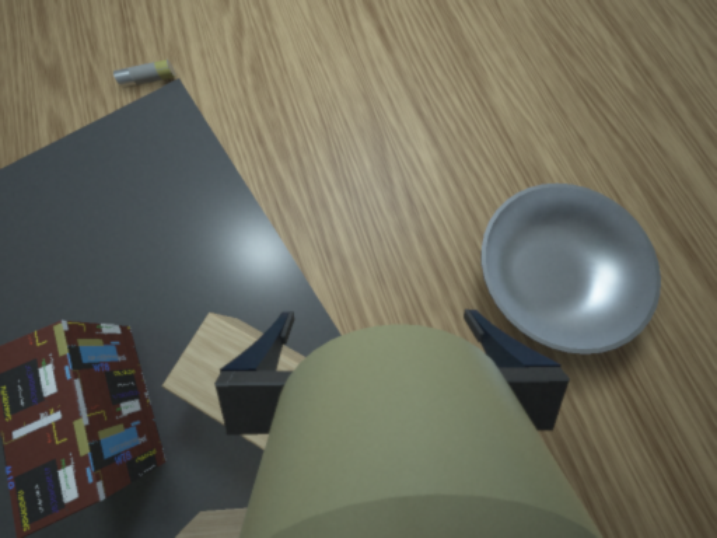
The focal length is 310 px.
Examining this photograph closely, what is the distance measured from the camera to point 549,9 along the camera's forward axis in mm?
318

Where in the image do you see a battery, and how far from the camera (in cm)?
[144, 73], 28.8 cm

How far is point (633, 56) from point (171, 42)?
0.46m

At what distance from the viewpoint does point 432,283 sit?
0.821 ft

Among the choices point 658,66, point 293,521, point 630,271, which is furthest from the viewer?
point 658,66

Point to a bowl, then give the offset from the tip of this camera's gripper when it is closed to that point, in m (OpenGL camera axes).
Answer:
[570, 268], offset (0.160, 0.022, -0.102)

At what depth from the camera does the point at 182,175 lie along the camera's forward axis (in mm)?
276

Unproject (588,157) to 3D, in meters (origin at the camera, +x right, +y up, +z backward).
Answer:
(0.205, 0.099, -0.276)

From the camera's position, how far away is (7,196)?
272 millimetres

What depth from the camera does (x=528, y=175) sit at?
273 millimetres

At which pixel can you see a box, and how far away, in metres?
(73,421), 0.173 metres

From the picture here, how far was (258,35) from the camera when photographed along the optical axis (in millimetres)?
313

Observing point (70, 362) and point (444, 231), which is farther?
point (444, 231)

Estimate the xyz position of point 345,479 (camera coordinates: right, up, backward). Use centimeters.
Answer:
(-0.2, -3.0, -4.4)

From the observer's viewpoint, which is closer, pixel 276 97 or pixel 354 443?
pixel 354 443

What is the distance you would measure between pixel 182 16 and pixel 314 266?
305 millimetres

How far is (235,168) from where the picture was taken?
277 millimetres

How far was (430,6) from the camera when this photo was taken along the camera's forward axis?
320mm

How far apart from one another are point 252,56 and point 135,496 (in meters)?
0.38

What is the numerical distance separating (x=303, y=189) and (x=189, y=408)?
0.634 feet
